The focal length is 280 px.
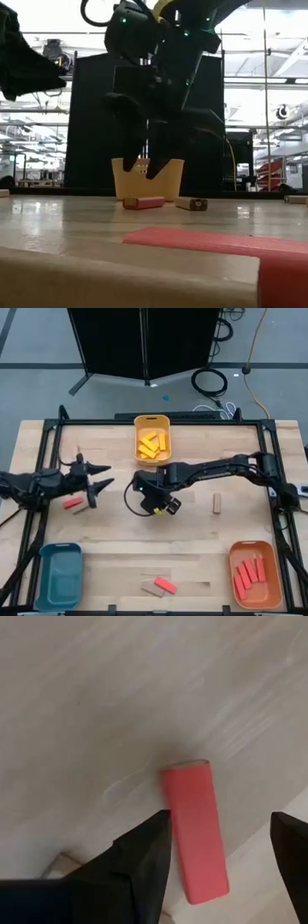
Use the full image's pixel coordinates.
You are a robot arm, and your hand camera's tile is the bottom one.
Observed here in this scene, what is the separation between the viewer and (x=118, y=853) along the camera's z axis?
0.228 ft

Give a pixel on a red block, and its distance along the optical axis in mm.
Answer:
[192,829], 138 mm

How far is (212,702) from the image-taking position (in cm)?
14.2

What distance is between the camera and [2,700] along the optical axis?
0.423 feet

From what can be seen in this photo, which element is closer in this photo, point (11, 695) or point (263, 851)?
point (11, 695)

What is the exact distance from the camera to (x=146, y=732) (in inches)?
5.51

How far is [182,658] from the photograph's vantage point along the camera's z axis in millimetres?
136

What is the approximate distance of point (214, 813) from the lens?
13.8cm

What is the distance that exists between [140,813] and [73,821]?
0.03 m

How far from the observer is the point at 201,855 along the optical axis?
14.0 centimetres

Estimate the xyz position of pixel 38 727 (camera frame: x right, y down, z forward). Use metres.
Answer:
(-0.051, -0.019, 0.133)

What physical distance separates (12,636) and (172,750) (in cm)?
8.5

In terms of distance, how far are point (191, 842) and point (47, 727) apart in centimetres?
8.7

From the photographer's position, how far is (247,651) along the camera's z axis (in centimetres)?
14.0

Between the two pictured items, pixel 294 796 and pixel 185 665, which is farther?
pixel 294 796

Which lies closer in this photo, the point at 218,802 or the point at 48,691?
the point at 48,691

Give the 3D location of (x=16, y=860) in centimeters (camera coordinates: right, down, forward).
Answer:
(-6.5, 4.3, 14.1)
